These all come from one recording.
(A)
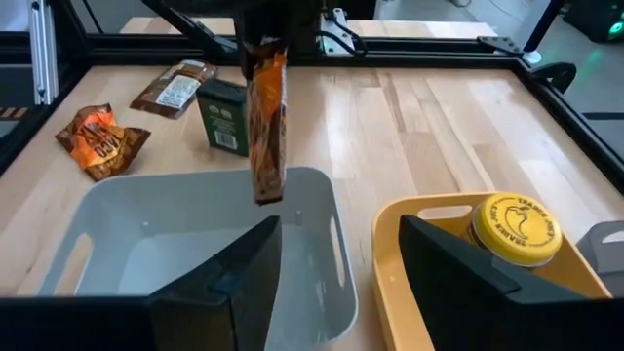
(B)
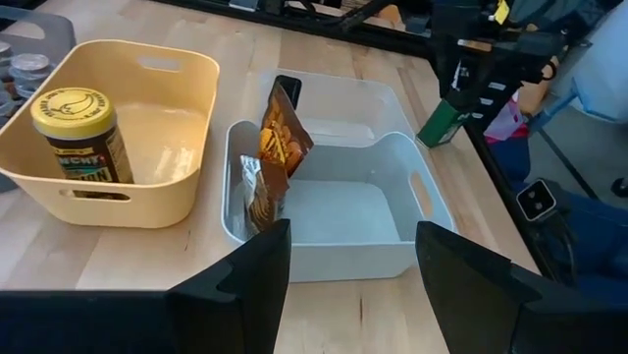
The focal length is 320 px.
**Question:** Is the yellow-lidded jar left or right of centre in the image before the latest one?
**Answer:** right

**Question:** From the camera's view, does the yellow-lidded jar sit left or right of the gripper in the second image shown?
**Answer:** left

